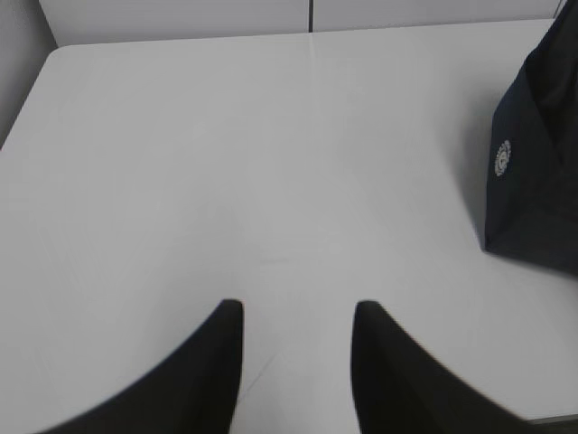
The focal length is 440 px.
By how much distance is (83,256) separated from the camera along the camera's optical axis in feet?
1.363

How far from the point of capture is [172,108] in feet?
1.865

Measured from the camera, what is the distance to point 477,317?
37.3cm

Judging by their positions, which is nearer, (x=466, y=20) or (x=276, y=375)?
(x=276, y=375)

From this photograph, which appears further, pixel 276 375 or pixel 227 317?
pixel 276 375

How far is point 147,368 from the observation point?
345 mm

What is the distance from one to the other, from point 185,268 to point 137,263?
4.5 cm

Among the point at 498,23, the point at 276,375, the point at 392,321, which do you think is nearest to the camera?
the point at 392,321

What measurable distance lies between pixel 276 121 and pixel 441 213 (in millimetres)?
226

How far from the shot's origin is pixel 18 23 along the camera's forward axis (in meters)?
0.621

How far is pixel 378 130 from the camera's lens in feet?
1.768

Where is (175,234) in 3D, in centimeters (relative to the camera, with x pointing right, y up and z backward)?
(-11.0, -3.1, -43.2)

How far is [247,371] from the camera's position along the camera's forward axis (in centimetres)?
34.4

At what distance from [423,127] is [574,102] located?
22.4 centimetres

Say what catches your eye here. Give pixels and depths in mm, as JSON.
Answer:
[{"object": "small round badge", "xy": [503, 156], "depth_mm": 419}]

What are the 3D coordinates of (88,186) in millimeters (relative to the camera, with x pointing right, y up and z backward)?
(-214, 17, -476)

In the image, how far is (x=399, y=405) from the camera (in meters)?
0.079

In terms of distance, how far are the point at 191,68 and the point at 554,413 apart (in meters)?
0.567
